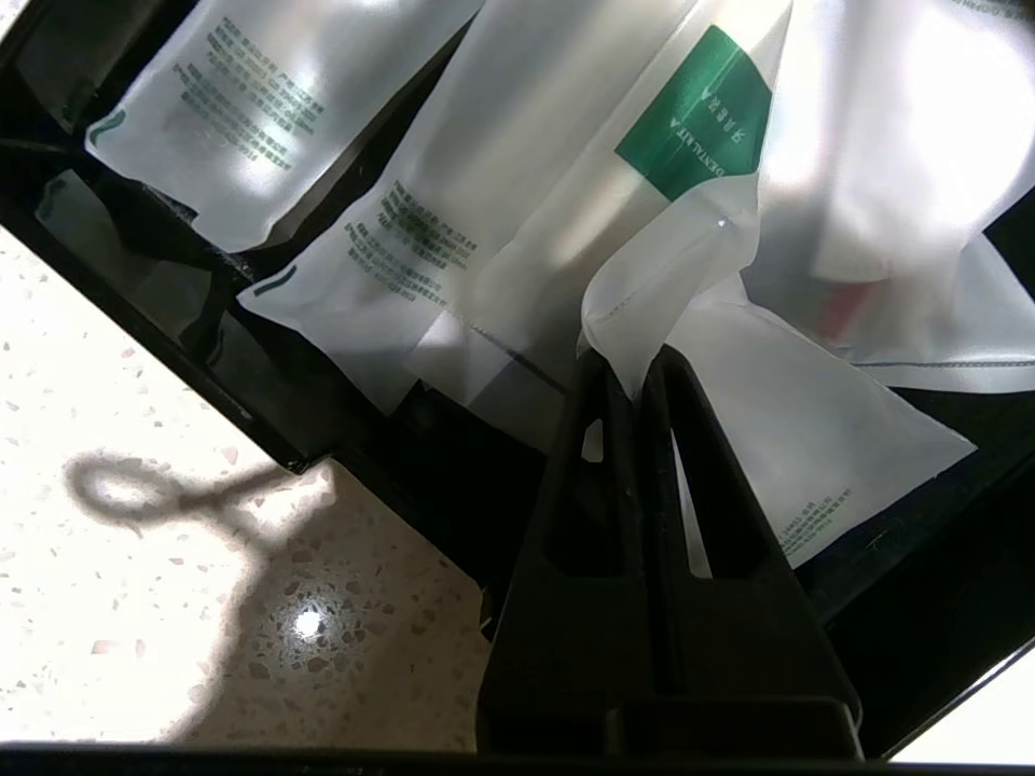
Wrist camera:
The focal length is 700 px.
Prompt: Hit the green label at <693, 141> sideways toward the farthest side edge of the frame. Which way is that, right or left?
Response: left

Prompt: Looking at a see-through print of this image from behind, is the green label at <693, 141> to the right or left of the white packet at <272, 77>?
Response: left

